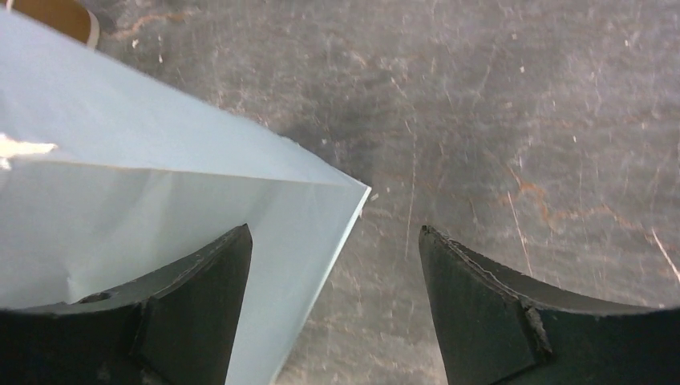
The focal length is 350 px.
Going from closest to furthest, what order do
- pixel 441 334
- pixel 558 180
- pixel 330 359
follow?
pixel 441 334 → pixel 558 180 → pixel 330 359

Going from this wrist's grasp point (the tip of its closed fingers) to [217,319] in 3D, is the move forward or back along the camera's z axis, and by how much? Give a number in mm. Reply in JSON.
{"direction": "back", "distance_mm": 42}

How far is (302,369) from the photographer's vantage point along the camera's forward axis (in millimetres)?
315

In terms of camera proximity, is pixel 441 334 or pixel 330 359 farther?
pixel 330 359

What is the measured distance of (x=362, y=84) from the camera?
300 millimetres

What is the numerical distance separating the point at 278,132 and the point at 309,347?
0.656 feet

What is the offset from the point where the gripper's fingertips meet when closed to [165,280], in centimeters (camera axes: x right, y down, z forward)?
(-4.2, 0.5, -6.2)

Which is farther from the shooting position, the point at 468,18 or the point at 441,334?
the point at 468,18

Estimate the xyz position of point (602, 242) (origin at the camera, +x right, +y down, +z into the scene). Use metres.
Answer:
(0.182, 0.034, 0.236)

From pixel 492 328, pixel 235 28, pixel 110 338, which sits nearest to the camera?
pixel 110 338

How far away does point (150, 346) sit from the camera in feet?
0.227

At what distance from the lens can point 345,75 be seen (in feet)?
1.005

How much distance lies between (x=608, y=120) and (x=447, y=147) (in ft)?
0.351

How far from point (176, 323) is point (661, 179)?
0.292 m

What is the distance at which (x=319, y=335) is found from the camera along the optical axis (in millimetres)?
309

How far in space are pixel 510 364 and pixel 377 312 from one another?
9.01 inches

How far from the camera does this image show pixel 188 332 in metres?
0.087

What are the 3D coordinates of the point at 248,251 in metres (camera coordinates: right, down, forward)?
(-0.037, 0.024, 0.142)

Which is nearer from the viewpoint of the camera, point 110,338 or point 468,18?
point 110,338

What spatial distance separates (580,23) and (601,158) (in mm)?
97

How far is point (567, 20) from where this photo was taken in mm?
246

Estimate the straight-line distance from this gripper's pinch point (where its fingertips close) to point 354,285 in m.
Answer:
0.162

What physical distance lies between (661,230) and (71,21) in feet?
1.918

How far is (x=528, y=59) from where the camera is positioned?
0.255m

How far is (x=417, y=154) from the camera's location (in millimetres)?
282

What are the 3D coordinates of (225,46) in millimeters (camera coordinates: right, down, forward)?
(-115, -150, 354)

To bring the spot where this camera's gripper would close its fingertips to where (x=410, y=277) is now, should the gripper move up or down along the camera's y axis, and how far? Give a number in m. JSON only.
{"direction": "down", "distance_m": 0.052}
